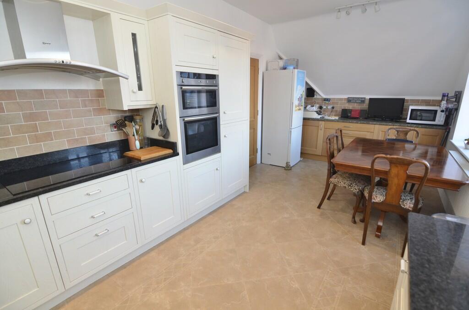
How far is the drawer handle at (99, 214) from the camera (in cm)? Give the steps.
Endpoints: (91, 217), (105, 212)
True size ≈ 11.4 cm
Apparent size = √((105 - 91)² + (217 - 212)²) = 15 px
Focal length ≈ 210 px
Depth = focal length · true size / apparent size = 210 · 11.4 / 15 = 159.6 cm
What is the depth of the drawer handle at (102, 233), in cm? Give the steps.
Endpoints: (95, 236), (109, 230)
True size ≈ 11.7 cm
Apparent size = √((109 - 95)² + (236 - 230)²) = 15 px
Depth = focal length · true size / apparent size = 210 · 11.7 / 15 = 163.8 cm
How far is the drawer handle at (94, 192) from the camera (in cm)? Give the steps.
Endpoints: (86, 195), (101, 190)
True size ≈ 11.5 cm
Apparent size = √((101 - 86)² + (195 - 190)²) = 16 px
Depth = focal length · true size / apparent size = 210 · 11.5 / 16 = 150.9 cm
